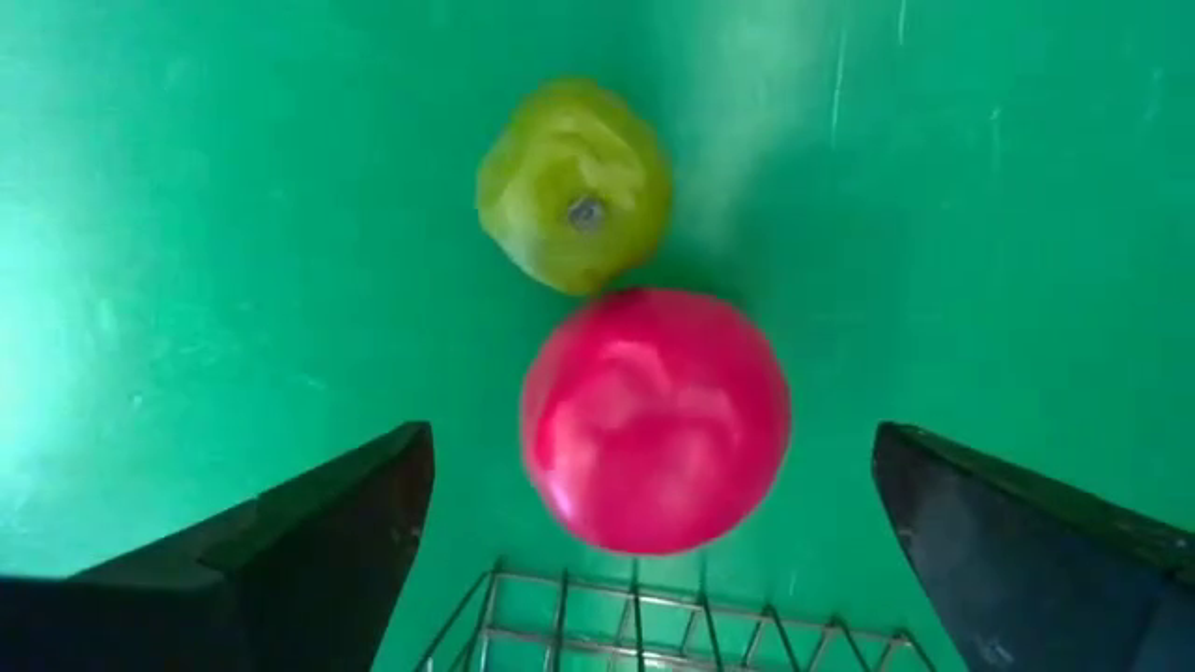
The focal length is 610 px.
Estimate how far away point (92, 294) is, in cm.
17.4
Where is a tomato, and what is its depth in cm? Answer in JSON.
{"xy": [574, 185], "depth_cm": 12.7}
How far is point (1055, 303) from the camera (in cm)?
17.1
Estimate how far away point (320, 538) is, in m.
0.071
